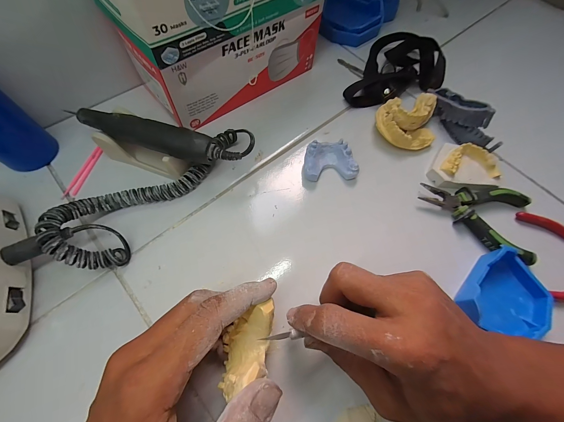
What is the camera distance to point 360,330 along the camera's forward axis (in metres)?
0.14

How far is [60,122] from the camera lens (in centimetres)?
27.9

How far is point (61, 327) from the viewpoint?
0.694 feet

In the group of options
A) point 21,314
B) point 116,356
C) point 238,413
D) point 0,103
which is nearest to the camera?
point 238,413

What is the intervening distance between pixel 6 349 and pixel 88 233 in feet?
0.32

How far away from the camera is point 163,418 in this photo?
0.12m

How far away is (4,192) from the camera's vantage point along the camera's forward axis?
0.23m

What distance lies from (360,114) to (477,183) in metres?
0.15

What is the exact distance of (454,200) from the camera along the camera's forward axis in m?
0.26

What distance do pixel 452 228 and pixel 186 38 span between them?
0.999 ft

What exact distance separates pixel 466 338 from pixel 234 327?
0.15 m

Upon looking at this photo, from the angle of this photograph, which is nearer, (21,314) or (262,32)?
(21,314)

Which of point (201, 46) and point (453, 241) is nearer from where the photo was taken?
point (201, 46)

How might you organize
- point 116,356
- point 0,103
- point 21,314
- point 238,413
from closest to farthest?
1. point 238,413
2. point 116,356
3. point 21,314
4. point 0,103

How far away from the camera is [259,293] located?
0.17 meters

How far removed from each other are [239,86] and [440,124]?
0.825ft

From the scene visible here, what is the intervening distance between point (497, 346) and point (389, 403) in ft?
0.27

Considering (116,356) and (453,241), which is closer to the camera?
(116,356)

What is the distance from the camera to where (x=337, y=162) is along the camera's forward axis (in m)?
0.28

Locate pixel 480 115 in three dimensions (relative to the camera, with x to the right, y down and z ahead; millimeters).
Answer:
(219, -105, 276)

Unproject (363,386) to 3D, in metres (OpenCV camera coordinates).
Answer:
(0.055, 0.120, 0.170)

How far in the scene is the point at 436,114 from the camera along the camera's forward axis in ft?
1.04

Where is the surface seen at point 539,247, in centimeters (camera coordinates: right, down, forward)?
(28.4, 4.0, 27.7)
